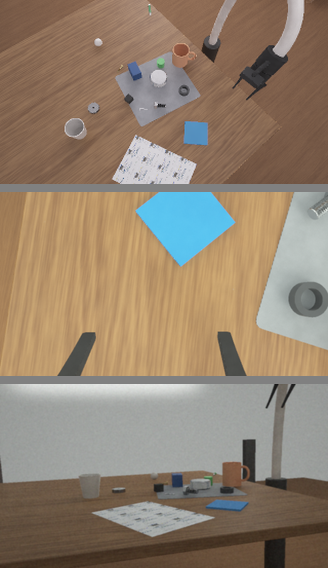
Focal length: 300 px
[INFO] real distance the surface at (119, 244) to the tile at (185, 217): 103 mm
[INFO] distance camera to the tile at (185, 217): 430 mm
[INFO] depth at the surface at (119, 244): 431 mm
[INFO] the surface at (36, 235) distance from lens: 426 mm
[INFO] camera-to-surface at (204, 352) distance: 431 mm
[INFO] distance from the surface at (204, 352) to the surface at (219, 368): 31 mm
[INFO] the surface at (173, 240) distance from lens: 428 mm
